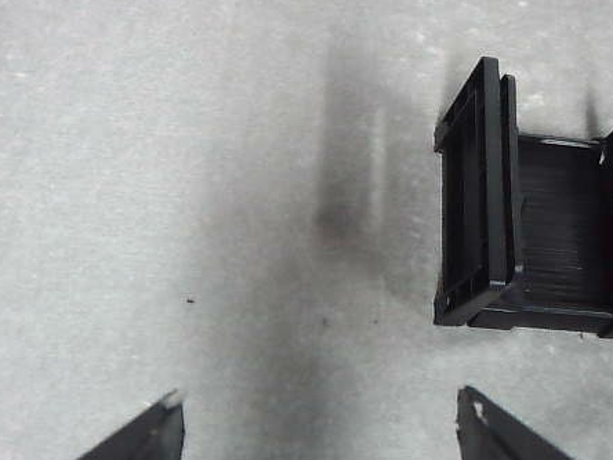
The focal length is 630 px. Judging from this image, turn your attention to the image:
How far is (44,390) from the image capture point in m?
0.315

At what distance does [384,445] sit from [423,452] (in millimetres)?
21

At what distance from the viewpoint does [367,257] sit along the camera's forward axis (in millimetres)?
357

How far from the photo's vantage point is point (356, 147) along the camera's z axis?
0.381 m

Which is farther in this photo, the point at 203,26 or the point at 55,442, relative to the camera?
the point at 203,26

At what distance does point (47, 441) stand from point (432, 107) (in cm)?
28.8

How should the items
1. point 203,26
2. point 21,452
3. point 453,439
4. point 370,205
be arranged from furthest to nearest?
point 203,26, point 370,205, point 453,439, point 21,452

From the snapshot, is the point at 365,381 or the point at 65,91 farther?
the point at 65,91

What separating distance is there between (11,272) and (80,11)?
16.7 cm

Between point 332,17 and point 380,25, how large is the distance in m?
0.032

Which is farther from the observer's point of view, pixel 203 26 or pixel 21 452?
pixel 203 26

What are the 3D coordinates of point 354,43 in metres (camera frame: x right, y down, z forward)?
(0.031, -0.119, 0.407)

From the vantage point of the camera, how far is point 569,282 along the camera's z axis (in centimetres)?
35.8

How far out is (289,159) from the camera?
37.4cm

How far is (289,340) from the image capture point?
0.336 metres

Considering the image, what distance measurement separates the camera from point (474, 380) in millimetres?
338

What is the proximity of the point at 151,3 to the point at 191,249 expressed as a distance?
0.537ft

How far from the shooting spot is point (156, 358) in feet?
1.069

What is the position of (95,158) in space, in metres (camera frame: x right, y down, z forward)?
(-0.119, -0.040, 0.361)

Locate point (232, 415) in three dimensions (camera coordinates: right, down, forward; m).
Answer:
(-0.038, 0.095, 0.320)

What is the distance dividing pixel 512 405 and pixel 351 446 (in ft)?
0.302

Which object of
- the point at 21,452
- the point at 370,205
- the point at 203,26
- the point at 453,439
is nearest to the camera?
the point at 21,452

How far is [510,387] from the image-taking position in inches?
13.32
